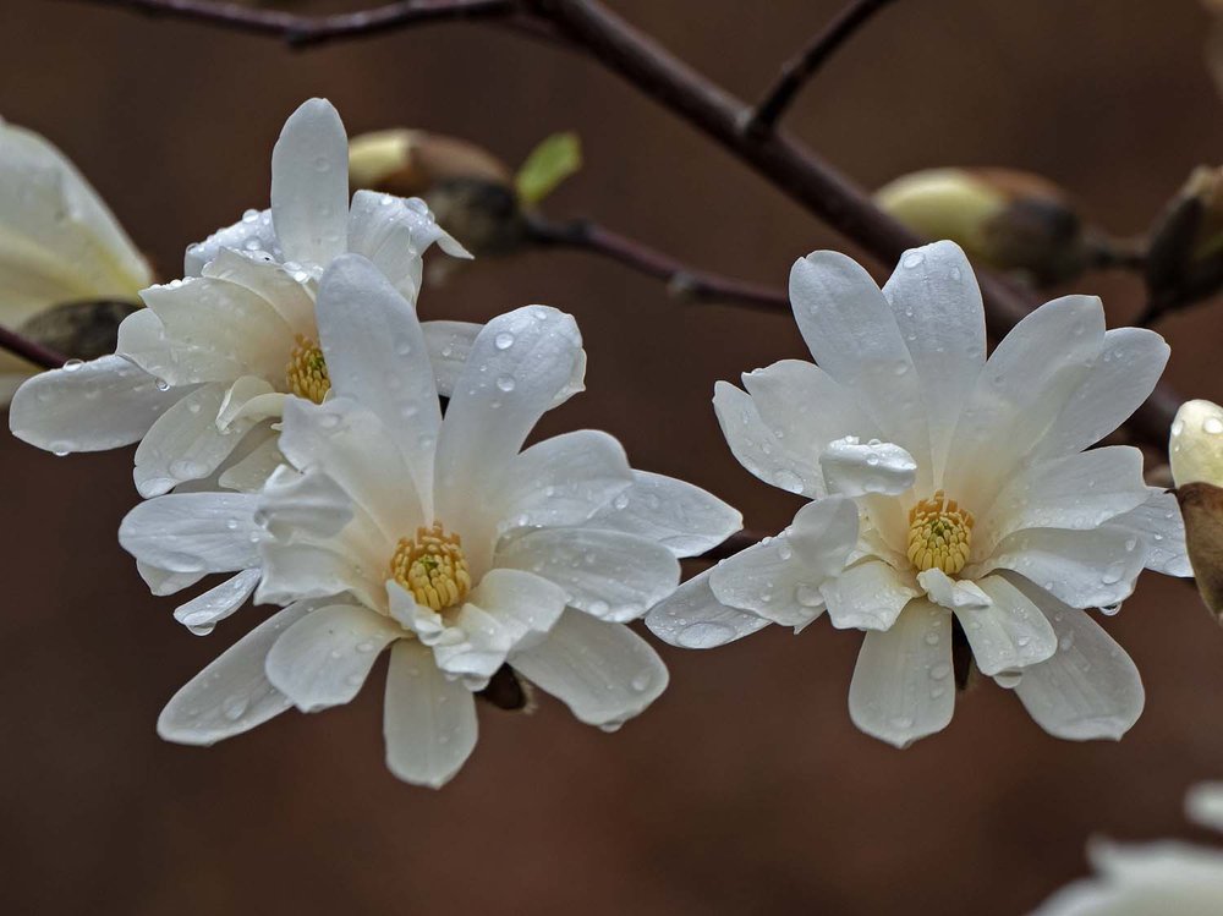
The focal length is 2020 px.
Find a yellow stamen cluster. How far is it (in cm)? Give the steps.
Location: (432, 568)
Edge pixels: (410, 538), (458, 603)
Apparent size = √((458 − 410)² + (603 − 538)²) = 81 px
Actual size ≈ 1.2 cm
Depth = focal length × actual size ÷ apparent size = 2020 × 1.2 ÷ 81 = 29.9 cm
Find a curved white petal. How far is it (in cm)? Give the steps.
Location: (380, 360)
Edge pixels: (336, 259), (429, 514)
Apparent size = √((429 − 336)² + (514 − 259)²) = 271 px
Actual size ≈ 3.9 cm
Depth = focal length × actual size ÷ apparent size = 2020 × 3.9 ÷ 271 = 29.1 cm
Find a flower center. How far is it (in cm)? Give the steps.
Location: (939, 535)
Edge pixels: (938, 491), (943, 571)
Apparent size = √((943 − 938)² + (571 − 491)²) = 80 px
Actual size ≈ 1.2 cm
Depth = focal length × actual size ÷ apparent size = 2020 × 1.2 ÷ 80 = 30.3 cm
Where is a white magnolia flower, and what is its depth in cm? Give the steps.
Location: (433, 539)
Edge pixels: (140, 559), (727, 505)
Apparent size = √((727 − 140)² + (559 − 505)²) = 589 px
Actual size ≈ 8.4 cm
Depth = focal length × actual size ÷ apparent size = 2020 × 8.4 ÷ 589 = 28.8 cm
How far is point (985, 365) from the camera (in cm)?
29.8
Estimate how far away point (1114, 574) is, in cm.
28.0
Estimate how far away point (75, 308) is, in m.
0.375
